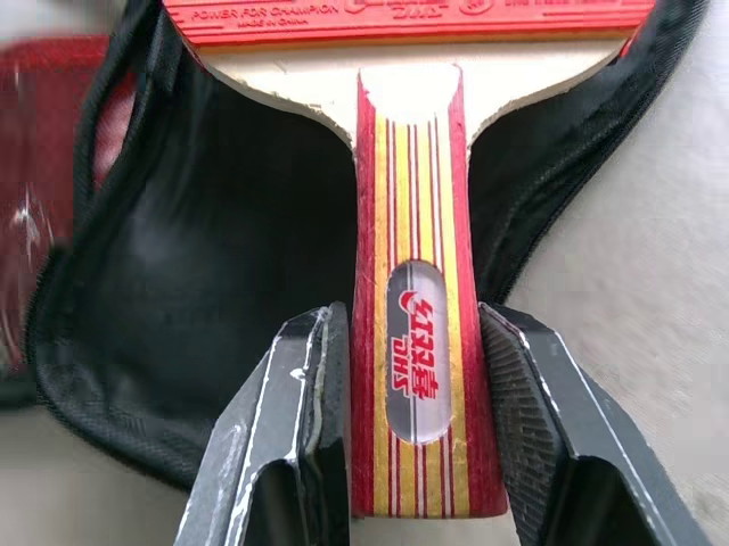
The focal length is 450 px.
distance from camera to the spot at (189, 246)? 5.7 inches
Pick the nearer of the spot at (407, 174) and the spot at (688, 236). The spot at (407, 174)
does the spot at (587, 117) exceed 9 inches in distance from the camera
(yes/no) No
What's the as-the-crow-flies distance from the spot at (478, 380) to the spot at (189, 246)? 4.0 inches
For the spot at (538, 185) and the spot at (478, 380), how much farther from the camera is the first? 1.6 inches
